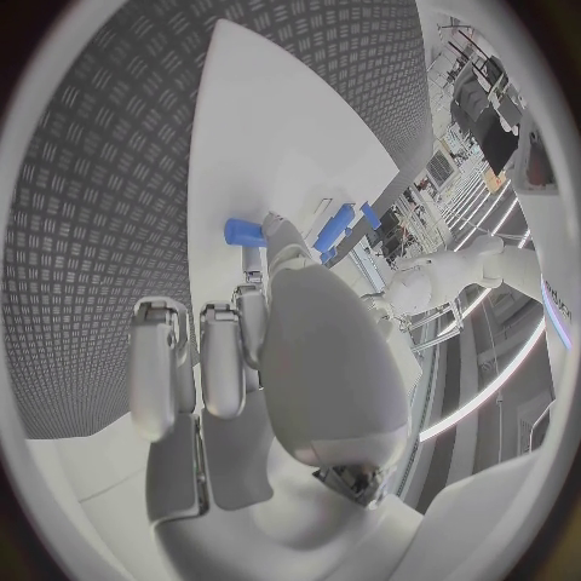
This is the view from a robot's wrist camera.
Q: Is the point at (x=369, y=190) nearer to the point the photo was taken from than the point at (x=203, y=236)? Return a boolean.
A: False
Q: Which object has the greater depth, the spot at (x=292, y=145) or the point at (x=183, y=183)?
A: spot at (x=292, y=145)
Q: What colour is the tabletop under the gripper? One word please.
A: White
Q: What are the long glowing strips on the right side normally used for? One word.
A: Lighting
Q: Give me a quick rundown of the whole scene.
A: A wrist camera looks past a pale grey robotic hand toward a white table with several blue objects on it, some of them cylindrical. A dark grey patterned surface is behind the table. On the right there's a white robot arm and a cluttered indoor workspace with bright light strips.
